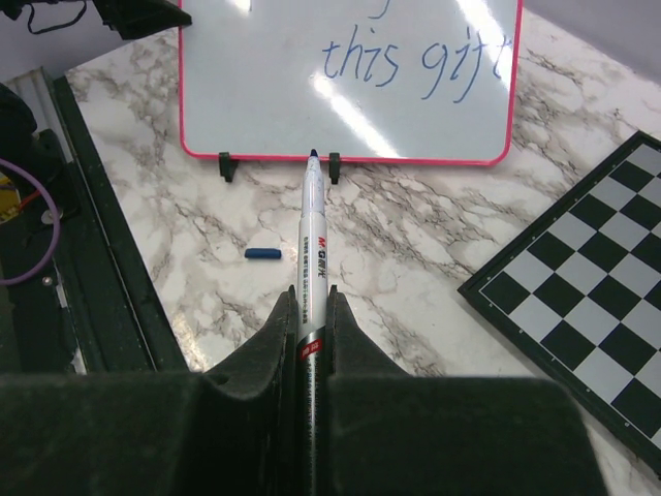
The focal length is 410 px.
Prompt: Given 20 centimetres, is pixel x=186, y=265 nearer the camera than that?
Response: no

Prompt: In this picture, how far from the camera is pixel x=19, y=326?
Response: roughly 46.6 centimetres

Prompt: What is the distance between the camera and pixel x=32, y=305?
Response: roughly 47.8 centimetres

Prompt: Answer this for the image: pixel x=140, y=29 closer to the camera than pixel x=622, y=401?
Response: no

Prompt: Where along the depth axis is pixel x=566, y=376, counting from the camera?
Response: roughly 35.6 centimetres

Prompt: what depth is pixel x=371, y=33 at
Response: roughly 48.5 centimetres

